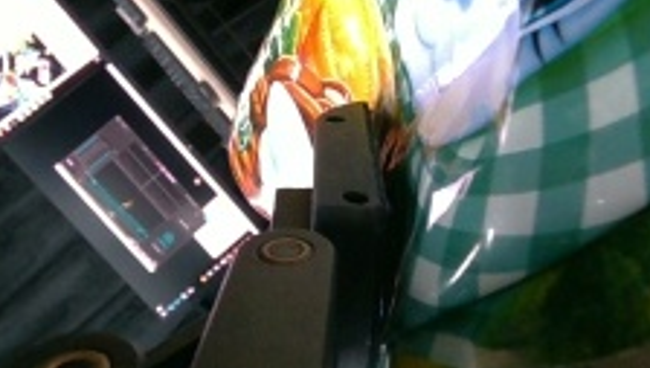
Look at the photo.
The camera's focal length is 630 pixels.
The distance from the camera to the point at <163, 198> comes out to 1.77 m.
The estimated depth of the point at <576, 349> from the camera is 0.06 m.
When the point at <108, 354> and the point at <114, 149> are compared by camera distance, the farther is the point at <114, 149>.
